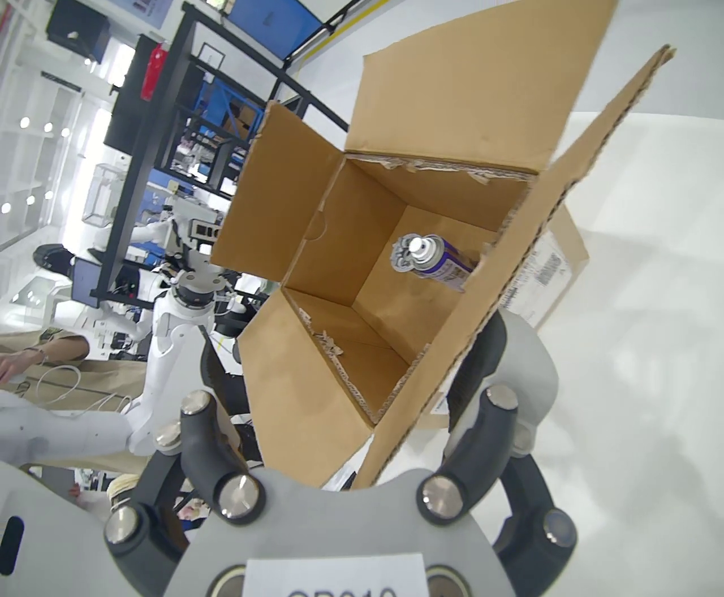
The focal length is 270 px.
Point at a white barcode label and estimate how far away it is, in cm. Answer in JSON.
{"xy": [544, 276], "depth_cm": 23.4}
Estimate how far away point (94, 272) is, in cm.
122.0
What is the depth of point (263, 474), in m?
0.06
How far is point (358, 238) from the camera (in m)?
0.47
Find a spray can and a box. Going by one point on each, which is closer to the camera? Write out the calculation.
Spray can: pixel (436, 260), depth ≈ 29.7 cm
Box: pixel (348, 353), depth ≈ 33.7 cm
Depths: 29.7 < 33.7
Closer: spray can
